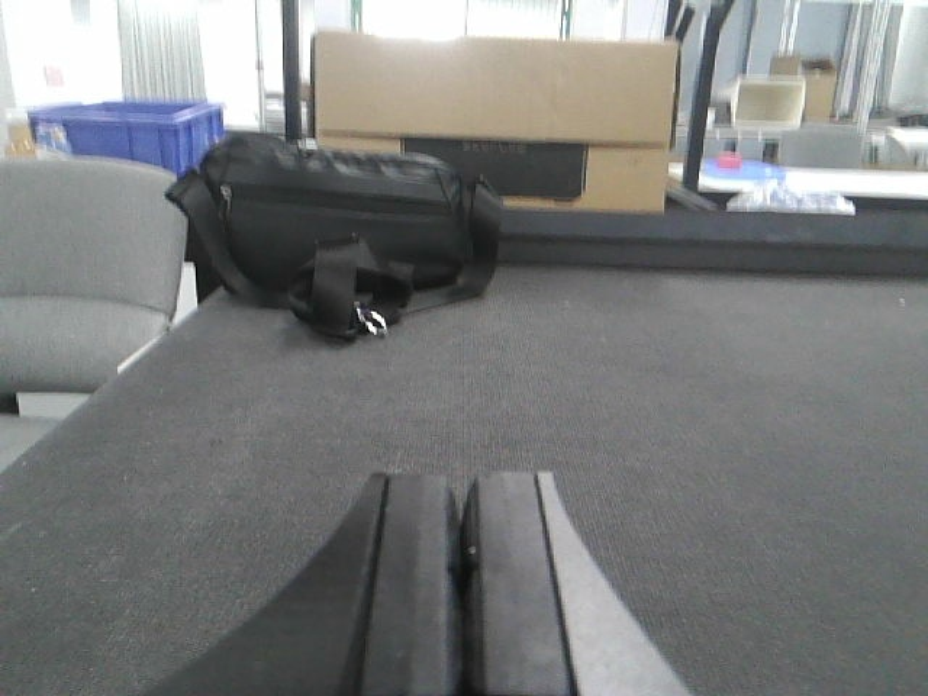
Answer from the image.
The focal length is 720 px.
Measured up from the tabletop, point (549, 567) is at 18 centimetres.
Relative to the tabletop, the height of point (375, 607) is 18 centimetres.
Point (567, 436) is 0 centimetres above the tabletop.
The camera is 24 centimetres above the tabletop.
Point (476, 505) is 18 centimetres above the tabletop.
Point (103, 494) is 0 centimetres above the tabletop.
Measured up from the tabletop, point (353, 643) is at 18 centimetres.
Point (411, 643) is 18 centimetres above the tabletop.
